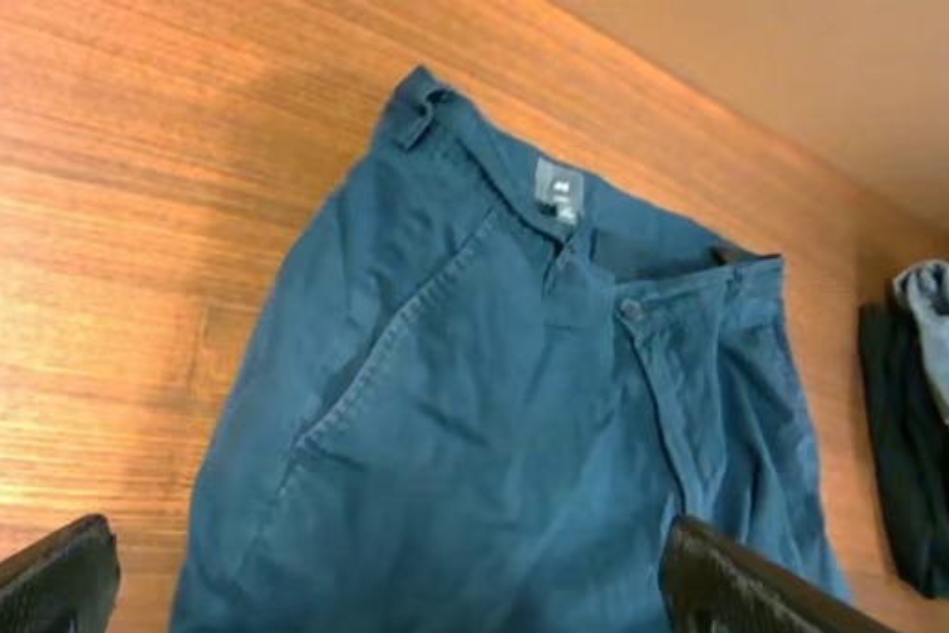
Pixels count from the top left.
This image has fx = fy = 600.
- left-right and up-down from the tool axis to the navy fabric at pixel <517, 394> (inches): 3 to the right, 4 down
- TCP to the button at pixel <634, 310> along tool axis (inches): 11
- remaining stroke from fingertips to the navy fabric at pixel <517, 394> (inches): 8
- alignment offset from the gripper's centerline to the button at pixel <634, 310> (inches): 6 to the right, 3 down
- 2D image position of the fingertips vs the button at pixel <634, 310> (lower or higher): lower
